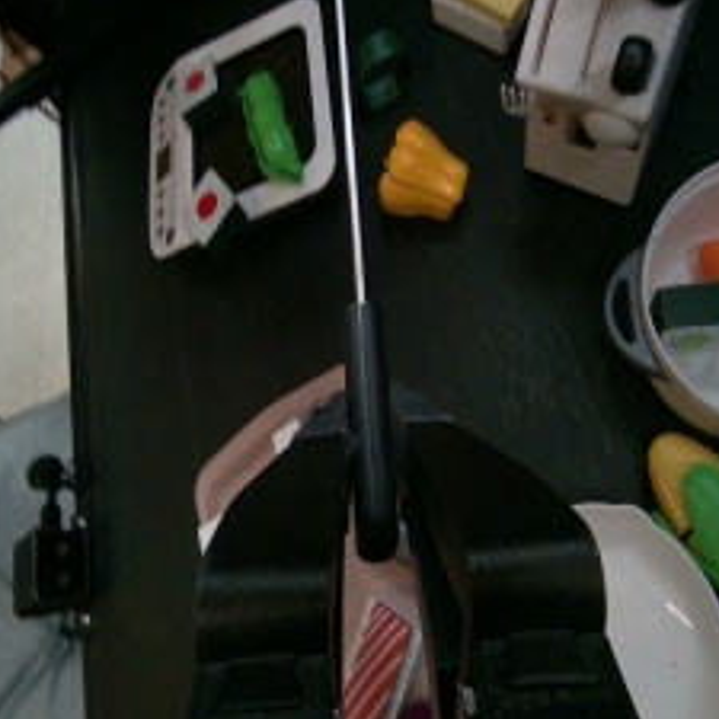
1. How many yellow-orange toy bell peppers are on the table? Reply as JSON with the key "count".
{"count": 1}
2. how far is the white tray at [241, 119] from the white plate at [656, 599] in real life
Roughly 0.393 meters.
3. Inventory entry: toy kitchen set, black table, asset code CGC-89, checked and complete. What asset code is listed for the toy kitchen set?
The asset code listed for the toy kitchen set is CGC-89.
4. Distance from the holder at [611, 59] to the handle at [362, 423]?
About 0.225 meters.
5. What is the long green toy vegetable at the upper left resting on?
A white-framed tray with a dark middle
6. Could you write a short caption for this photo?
A black gripper holds a thin metal rod by its dark handle above a black table scattered with toy food and kitchen toys.
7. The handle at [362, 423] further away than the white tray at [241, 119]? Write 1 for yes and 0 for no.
0
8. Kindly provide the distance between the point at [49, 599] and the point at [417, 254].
Somewhere around 0.335 meters.
